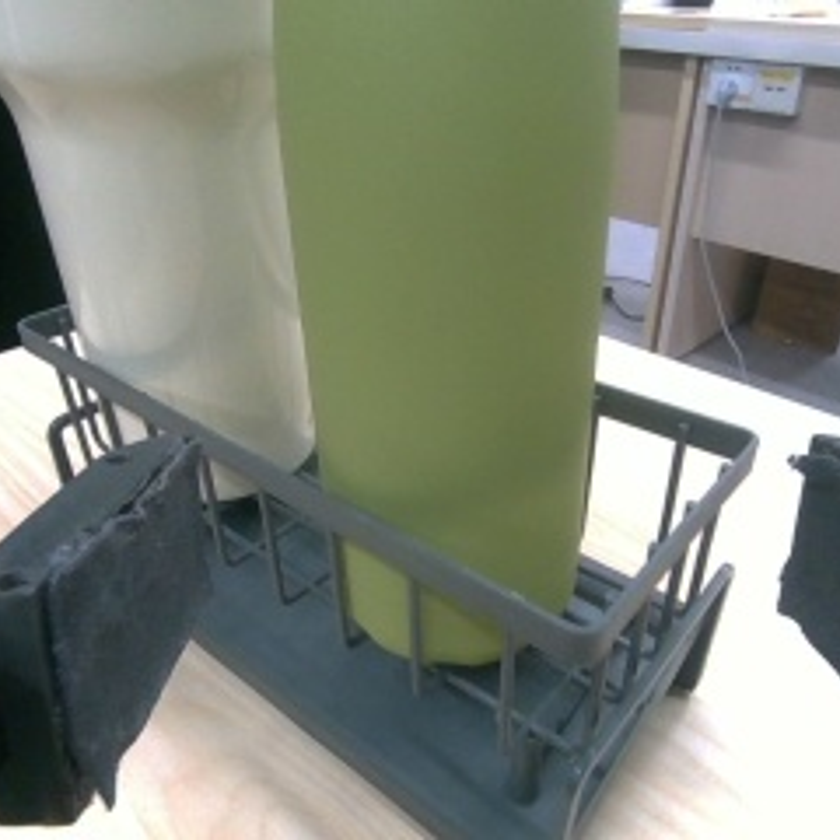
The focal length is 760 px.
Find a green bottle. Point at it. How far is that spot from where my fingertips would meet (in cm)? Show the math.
Where the fingertips would meet: at (485, 464), depth ≈ 11.2 cm
Green bottle: at (446, 96), depth ≈ 12.7 cm
Ahead = object depth - fingertip depth = 12.7 - 11.2 = 1.5 cm
Right of the fingertips ≈ -0.5 cm
Down from the fingertips ≈ -6.1 cm
Distance = √(ahead² + right² + down²) = √(1.5² + (-0.5)² + (-6.1)²) = 6.3 cm
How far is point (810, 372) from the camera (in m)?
1.86
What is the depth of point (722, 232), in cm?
165.4
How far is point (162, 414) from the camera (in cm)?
22.1
